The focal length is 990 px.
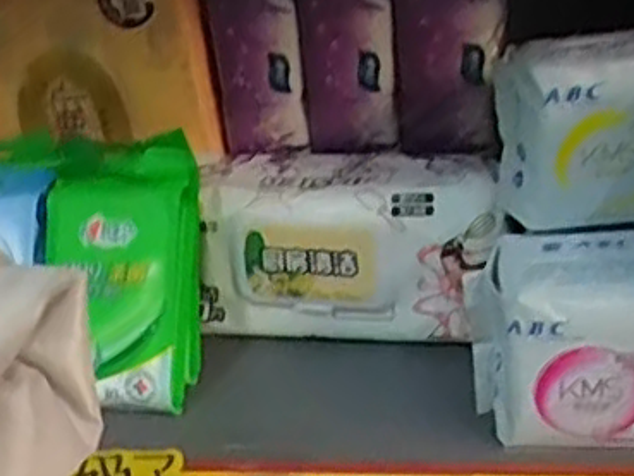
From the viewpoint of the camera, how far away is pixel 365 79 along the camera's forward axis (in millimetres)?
596

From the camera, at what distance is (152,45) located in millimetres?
603

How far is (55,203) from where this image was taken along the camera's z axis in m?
0.56

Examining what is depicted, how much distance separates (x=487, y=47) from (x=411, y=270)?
136 millimetres

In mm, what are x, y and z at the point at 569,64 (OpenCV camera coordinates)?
(119, -82, 471)

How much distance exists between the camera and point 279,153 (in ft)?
2.05

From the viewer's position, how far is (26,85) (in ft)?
2.06

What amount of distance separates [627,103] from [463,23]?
13.3 centimetres

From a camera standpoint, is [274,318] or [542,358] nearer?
[542,358]

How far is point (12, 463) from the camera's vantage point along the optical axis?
0.33 m

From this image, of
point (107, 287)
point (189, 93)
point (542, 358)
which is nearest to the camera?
point (542, 358)

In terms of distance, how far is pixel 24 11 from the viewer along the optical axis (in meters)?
0.60

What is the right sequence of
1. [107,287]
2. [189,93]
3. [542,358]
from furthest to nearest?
[189,93]
[107,287]
[542,358]

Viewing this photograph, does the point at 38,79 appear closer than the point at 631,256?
No

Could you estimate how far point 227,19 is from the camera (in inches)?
23.23

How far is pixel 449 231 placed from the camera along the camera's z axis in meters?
0.54

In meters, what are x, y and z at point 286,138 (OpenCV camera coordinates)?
(-0.020, -0.063, 0.628)

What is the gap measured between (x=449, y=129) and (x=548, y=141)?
0.12 metres

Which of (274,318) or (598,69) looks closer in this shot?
(598,69)

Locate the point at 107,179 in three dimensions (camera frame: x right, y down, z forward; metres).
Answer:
(-0.118, -0.033, 0.557)

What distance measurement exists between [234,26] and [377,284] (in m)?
0.18

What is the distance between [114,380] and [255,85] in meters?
0.20

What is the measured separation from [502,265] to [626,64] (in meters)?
0.11
